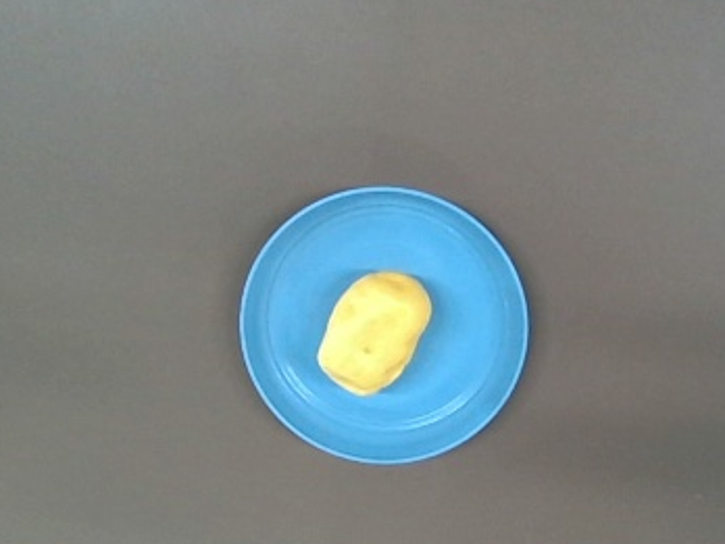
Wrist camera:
1. How far into the scene is pixel (119, 401), counting from the camera? [millimetres]
615 mm.
2. Report the depth value at pixel (546, 111). [millimetres]
539 mm.
3. Is it more than 800 mm from the camera to pixel (73, 7)?
Nope.
4. what's the real distance pixel (407, 194) to pixel (548, 311)
[millimetres]
130 mm.
5. I want to know how far pixel (548, 311) is from the camera. [millimetres]
566 mm.
6. At what distance from the camera does pixel (348, 530) appear? [millimetres]
619 mm.
7. Find the real distance, not the image one, between pixel (73, 7) and pixel (119, 401). [millimetres]
277 mm.
8. Estimate how far from the lens pixel (361, 165) is. [millimetres]
560 mm.
